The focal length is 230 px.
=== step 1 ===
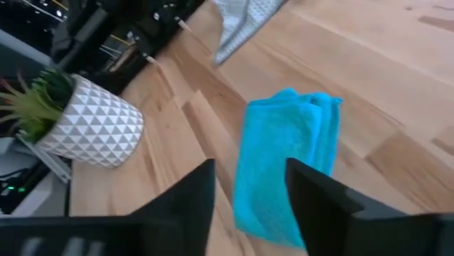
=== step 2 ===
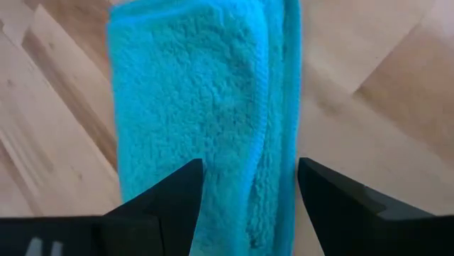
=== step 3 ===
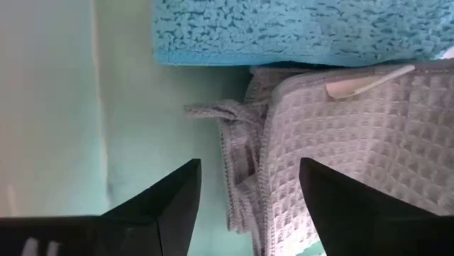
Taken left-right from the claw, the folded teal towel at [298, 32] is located 1.6 cm right.
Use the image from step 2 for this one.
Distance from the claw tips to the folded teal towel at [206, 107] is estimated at 4.1 cm.
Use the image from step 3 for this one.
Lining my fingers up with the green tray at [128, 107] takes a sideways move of 6.2 cm left.
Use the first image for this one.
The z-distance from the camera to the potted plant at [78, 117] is 32.1 cm.
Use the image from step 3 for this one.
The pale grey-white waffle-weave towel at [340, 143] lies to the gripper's right.
